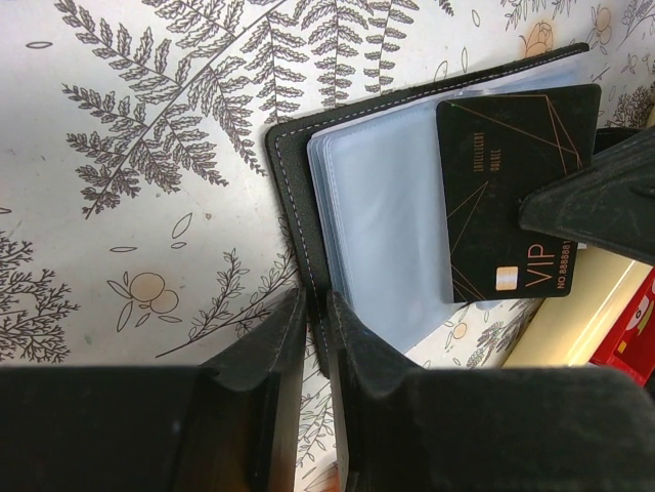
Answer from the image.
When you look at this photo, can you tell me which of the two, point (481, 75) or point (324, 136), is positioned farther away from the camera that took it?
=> Point (481, 75)
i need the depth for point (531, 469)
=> 2.9 centimetres
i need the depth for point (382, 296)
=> 15.6 centimetres
